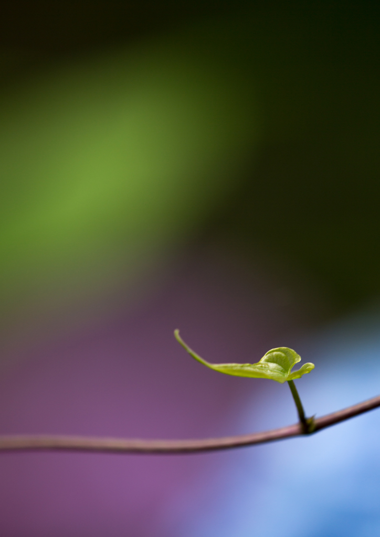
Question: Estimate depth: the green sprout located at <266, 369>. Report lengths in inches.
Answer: 3.2 inches

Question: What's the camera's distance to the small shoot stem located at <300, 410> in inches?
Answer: 3.1 inches

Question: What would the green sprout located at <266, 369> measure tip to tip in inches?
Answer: 1.0 inches

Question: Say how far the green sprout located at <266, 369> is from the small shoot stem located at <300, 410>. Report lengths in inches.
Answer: 0.3 inches

